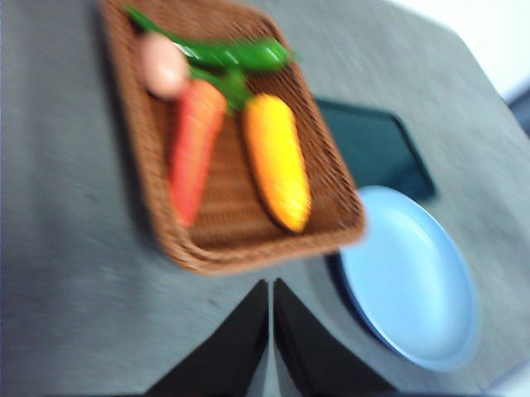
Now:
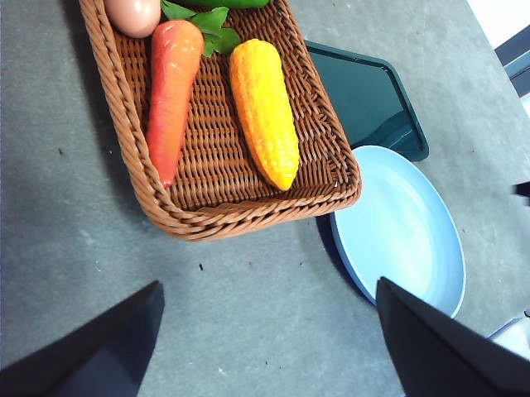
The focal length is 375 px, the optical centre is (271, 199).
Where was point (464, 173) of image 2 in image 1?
[476, 215]
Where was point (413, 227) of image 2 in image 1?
[424, 268]
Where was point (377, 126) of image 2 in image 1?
[384, 169]
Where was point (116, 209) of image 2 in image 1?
[135, 247]
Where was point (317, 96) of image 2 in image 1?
[325, 145]
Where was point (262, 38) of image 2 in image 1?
[275, 95]
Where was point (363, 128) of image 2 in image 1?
[371, 172]
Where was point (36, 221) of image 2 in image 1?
[63, 257]
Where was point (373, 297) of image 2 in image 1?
[382, 336]
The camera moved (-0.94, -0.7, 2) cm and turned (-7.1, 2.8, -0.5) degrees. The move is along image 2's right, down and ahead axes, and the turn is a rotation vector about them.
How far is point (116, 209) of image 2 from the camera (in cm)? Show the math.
Same point in image 1: (135, 247)
Lens distortion: small
With the camera's turn undone = (135, 247) rotated by (7.1, -2.8, 0.5) degrees = (115, 199)
Disparity in y = 199 - 209 = -10 px
Pixels from centre = 199 - 199 = 0 px
Depth = (focal length · move down - pixels from centre · move ahead) / disparity = (375 · (-0.7) - 0 · 2) / (-10) = (-262.5 - 0) / (-10) = -262.5 / (-10) = 26.2 cm
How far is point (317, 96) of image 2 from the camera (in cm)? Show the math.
Same point in image 1: (325, 145)
Lens distortion: small
With the camera's turn undone = (325, 145) rotated by (7.1, -2.8, 0.5) degrees = (308, 97)
Disparity in x = 308 - 317 = -9 px, too small to triangulate
Estimated depth ≈ 34.7 cm
